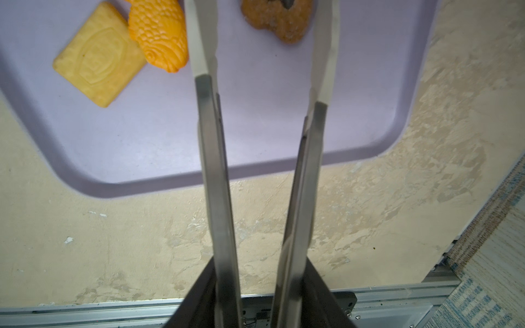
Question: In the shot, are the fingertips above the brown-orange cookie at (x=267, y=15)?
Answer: No.

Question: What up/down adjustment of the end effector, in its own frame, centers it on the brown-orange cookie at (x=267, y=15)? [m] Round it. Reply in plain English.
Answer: For the arm to point straight at the brown-orange cookie at (x=267, y=15), its up/down shift in the end effector's frame is 0.12 metres up.

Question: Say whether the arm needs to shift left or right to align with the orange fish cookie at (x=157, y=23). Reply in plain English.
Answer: Relative to the end effector, the orange fish cookie at (x=157, y=23) falls on the left.

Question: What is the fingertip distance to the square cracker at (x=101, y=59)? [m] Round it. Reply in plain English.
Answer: The separation between the fingertips and the square cracker at (x=101, y=59) measures 0.17 metres.

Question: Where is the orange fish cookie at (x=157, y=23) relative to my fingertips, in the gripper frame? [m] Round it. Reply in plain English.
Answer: In the gripper's own frame, the offset from the fingertips to the orange fish cookie at (x=157, y=23) is 0.07 metres left, 0.11 metres up and 0.08 metres forward.

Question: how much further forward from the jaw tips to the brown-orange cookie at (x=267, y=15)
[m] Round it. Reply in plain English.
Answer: Measured along the approach axis, the fingertips are short of the brown-orange cookie at (x=267, y=15) by 0.09 metres.

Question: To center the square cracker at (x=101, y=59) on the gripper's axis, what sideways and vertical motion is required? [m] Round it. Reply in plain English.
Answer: To line the gripper up with the square cracker at (x=101, y=59) in its own frame, it should move 0.11 metres left and 0.09 metres up.

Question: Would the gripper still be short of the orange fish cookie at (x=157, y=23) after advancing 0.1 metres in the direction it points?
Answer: no

